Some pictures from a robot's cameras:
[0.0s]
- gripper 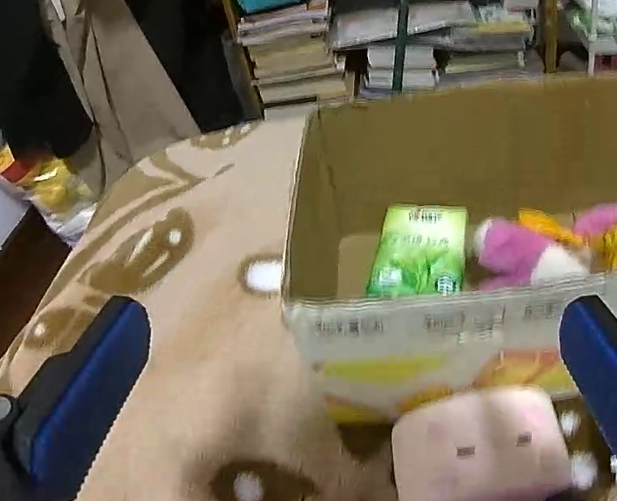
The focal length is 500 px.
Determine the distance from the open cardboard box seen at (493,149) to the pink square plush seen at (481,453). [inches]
7.1

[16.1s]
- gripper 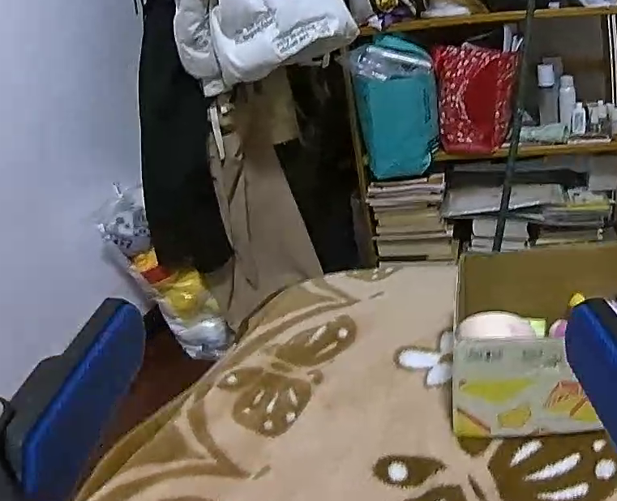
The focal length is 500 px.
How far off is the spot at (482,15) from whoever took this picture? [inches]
38.6

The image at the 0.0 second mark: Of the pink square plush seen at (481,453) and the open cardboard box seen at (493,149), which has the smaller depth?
pink square plush

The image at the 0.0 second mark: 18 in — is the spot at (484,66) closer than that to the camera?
No.

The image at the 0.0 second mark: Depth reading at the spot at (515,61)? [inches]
38.6

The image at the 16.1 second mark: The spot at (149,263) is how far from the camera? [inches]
47.1

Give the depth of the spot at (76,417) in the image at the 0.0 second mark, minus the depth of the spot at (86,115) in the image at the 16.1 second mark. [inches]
-41.9

